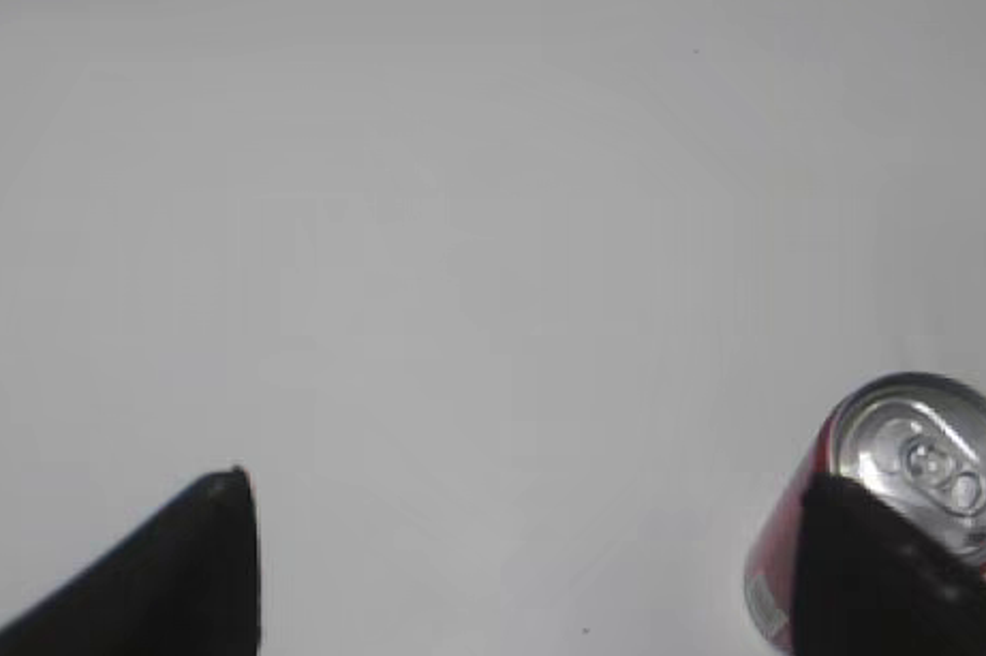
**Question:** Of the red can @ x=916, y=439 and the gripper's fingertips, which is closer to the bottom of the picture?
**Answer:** the gripper's fingertips

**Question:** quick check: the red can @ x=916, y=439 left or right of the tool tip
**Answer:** right

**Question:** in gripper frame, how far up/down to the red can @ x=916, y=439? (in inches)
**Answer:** down: 3.1 inches

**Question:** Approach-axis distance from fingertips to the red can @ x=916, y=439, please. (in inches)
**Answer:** 6.5 inches

